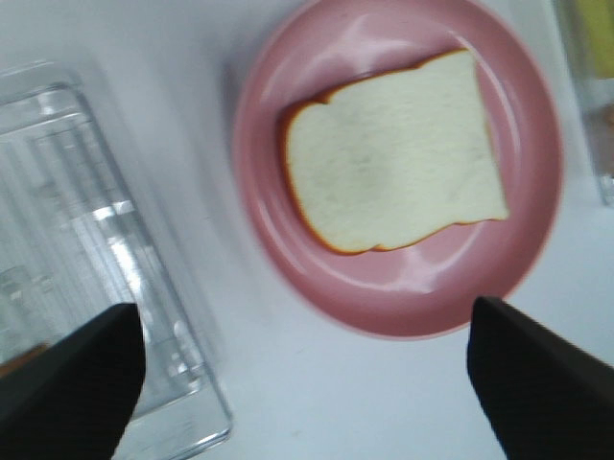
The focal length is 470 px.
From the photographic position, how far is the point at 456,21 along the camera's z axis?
285 mm

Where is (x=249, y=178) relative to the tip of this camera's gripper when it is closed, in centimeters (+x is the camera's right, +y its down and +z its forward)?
(-3.0, -4.8, 14.0)

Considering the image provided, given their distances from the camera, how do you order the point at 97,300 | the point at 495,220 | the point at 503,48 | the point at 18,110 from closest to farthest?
the point at 18,110, the point at 97,300, the point at 503,48, the point at 495,220

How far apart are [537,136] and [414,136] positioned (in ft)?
0.30

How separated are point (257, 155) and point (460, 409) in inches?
8.99

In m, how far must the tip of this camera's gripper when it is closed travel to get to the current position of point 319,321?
0.18

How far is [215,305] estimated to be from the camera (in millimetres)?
282

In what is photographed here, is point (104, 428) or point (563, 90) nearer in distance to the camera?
point (104, 428)

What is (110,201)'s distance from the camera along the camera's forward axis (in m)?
0.26

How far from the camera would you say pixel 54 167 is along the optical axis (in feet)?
0.82

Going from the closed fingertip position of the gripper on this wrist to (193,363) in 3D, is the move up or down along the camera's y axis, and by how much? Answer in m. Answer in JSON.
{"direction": "down", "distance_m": 0.060}

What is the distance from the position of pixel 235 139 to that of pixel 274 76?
0.04 meters

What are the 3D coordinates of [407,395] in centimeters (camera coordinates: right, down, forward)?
(6.9, 12.7, 32.3)

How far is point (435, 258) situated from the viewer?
0.31 m

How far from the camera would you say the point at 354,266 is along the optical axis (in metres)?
0.30

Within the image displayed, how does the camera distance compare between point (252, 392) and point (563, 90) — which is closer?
point (252, 392)

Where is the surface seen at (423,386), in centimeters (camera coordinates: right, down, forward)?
(8.1, 12.2, 32.6)

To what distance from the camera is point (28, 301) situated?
0.26 meters

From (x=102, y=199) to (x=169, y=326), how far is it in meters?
0.08

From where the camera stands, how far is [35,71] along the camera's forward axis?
24.4 centimetres

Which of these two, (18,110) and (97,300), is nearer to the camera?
(18,110)

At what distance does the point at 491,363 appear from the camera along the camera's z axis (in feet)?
0.36

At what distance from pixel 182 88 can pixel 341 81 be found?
9.2 centimetres

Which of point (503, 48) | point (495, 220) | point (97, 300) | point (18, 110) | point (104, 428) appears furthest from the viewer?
point (495, 220)

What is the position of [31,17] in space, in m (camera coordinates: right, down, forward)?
(-0.138, -0.097, 0.241)

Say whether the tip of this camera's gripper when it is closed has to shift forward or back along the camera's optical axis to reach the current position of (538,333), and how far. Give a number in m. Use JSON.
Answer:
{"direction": "back", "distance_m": 0.023}

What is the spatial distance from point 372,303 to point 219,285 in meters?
0.10
